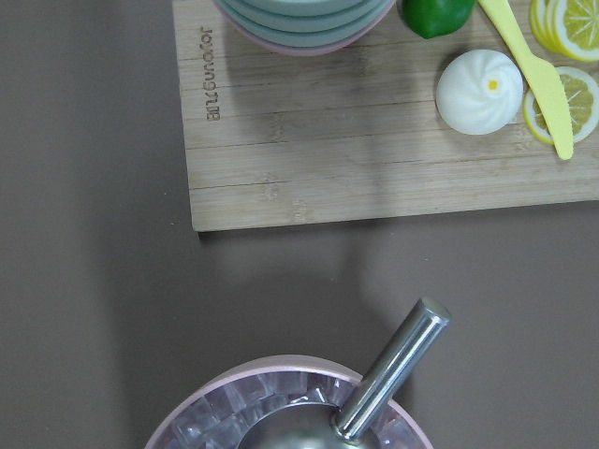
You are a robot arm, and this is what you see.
Q: Estimate depth: pixel (583, 277). [millimetres] Return JSON.
A: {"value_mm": 342}
Q: what is distance of pixel (564, 305) to the camera
[millimetres] Return JSON.
A: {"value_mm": 344}
Q: Need to know the nearer one: pixel (253, 417) or pixel (432, 354). Return JSON.
A: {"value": "pixel (253, 417)"}
Q: What's the spatial distance between pixel (432, 354) and pixel (502, 38)? [millimetres] Return JSON.
A: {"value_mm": 249}
Q: What distance separates pixel (477, 304) from pixel (583, 277)? [millimetres] Return JSON.
A: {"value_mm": 86}
Q: How far is pixel (477, 304) from where the picture was taken? [millimetres] Return JSON.
A: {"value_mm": 346}
